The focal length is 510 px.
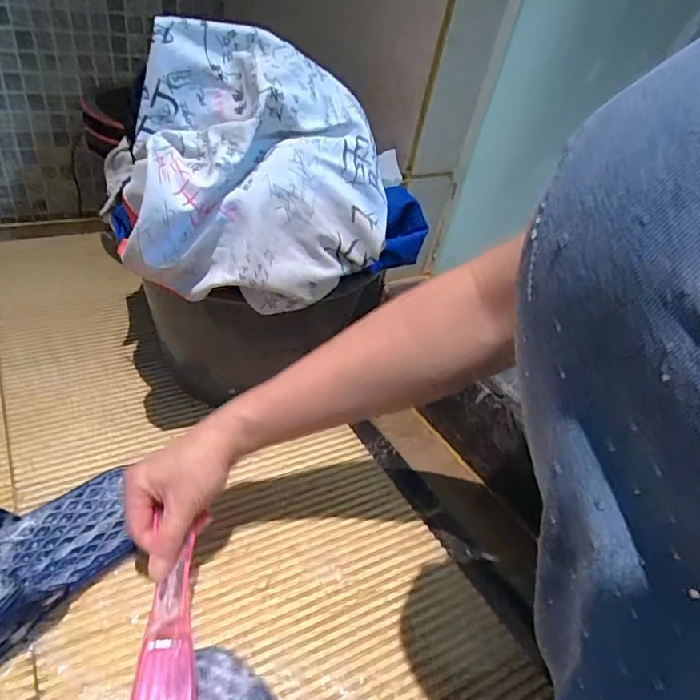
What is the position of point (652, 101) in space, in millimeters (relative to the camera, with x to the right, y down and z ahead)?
(89, -73, 175)

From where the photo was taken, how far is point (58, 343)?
0.613 meters

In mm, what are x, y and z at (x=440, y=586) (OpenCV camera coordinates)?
(76, 211, 447)

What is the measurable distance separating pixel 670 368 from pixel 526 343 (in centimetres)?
5.2

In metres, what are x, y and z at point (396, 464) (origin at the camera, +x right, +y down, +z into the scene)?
(0.047, 0.134, 0.584)

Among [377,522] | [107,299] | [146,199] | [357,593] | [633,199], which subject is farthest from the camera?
[107,299]

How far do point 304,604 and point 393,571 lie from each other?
88 millimetres

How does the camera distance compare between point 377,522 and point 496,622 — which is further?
point 377,522

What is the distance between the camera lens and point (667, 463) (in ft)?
0.581

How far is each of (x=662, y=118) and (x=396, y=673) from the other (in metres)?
0.382

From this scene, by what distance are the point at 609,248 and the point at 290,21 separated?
1.247m

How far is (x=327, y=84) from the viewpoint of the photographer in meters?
0.468

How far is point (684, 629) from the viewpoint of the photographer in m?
0.196

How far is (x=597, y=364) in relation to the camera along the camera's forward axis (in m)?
0.179

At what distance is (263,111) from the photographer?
39.9cm

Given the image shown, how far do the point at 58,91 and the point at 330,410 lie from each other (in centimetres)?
78.3

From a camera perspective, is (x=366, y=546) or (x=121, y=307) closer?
(x=366, y=546)

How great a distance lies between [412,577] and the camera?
44.8 cm

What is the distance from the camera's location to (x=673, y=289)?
0.159 meters

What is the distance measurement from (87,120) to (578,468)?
694 mm

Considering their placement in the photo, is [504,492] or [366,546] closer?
[366,546]

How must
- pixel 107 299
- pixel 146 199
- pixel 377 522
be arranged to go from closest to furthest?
pixel 146 199 < pixel 377 522 < pixel 107 299

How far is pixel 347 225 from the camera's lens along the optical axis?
0.440 m
